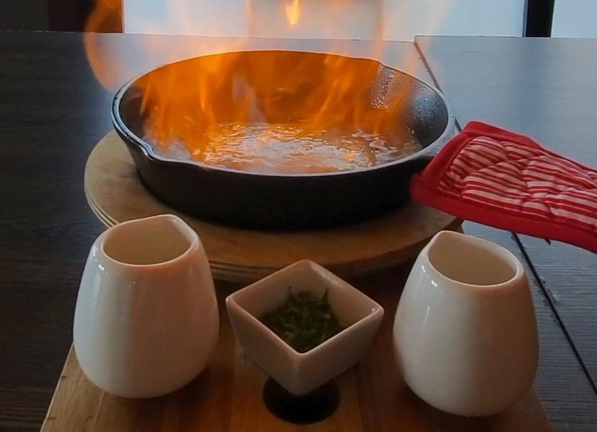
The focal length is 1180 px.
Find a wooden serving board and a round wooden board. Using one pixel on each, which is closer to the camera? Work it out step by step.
Wooden serving board: pixel (243, 393), depth ≈ 55.7 cm
Round wooden board: pixel (262, 246), depth ≈ 62.0 cm
Comparison: 55.7 < 62.0
Answer: wooden serving board
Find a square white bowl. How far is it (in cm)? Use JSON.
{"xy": [319, 356], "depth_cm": 53.2}
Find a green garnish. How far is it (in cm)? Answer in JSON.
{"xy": [303, 321], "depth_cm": 56.0}
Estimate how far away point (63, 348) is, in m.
0.59
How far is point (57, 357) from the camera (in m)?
0.59
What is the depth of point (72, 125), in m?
0.85
